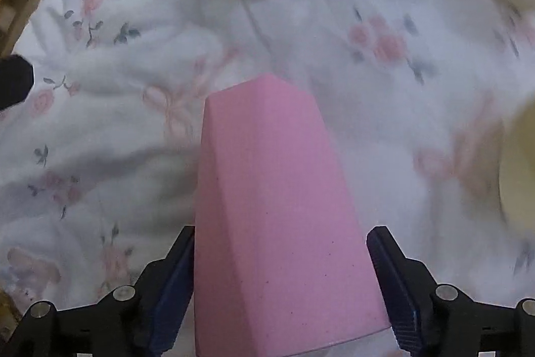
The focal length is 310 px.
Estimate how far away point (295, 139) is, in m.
0.101
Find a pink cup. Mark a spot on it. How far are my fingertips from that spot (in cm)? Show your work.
Where the fingertips would meet: at (288, 237), depth ≈ 12.9 cm
Pink cup: at (277, 231), depth ≈ 8.7 cm
Forward = object depth - fingertip depth = 8.7 - 12.9 = -4.2 cm
Right of the fingertips ≈ -0.3 cm
Down from the fingertips ≈ -1.4 cm
Distance = sqrt(forward^2 + right^2 + down^2) = sqrt((-4.2)^2 + (-0.3)^2 + (-1.4)^2) = 4.4 cm
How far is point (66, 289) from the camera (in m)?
0.167
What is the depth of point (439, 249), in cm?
15.0
